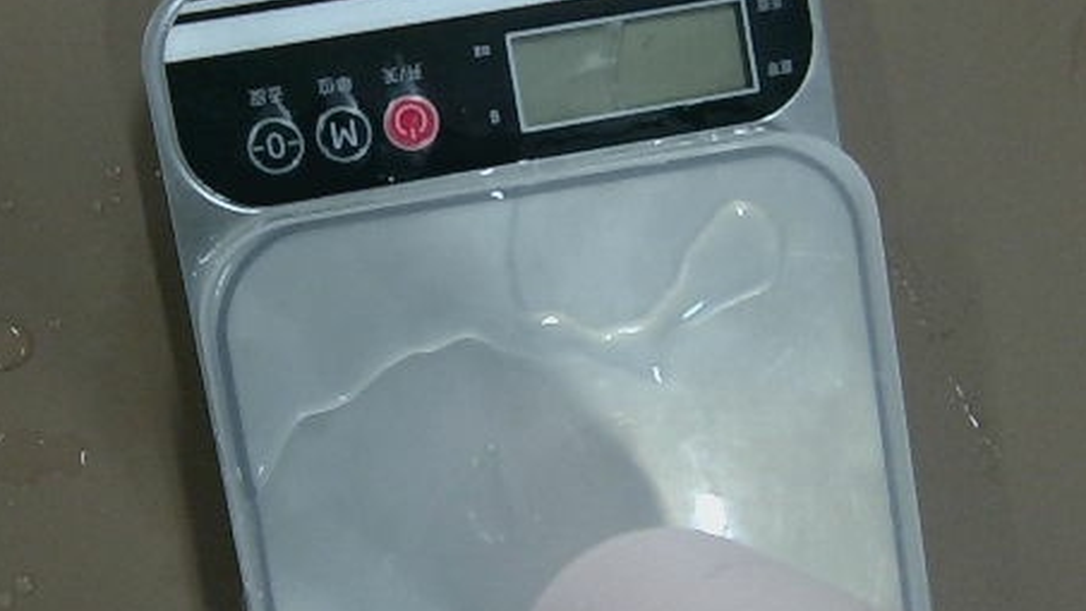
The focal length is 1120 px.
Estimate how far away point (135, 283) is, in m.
0.253
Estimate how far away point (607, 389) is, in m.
0.230
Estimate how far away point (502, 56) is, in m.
0.239
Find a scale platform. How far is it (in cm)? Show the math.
Position in the image: (528, 238)
Edge pixels: (212, 414), (885, 282)
Span in pixels = √((885 - 212)² + (414 - 282)²) = 686 px
Physical span ≈ 14.3 cm
Distance from the camera = focal length · physical span / span in pixels = 1120 · 14.3 / 686 = 23.3 cm
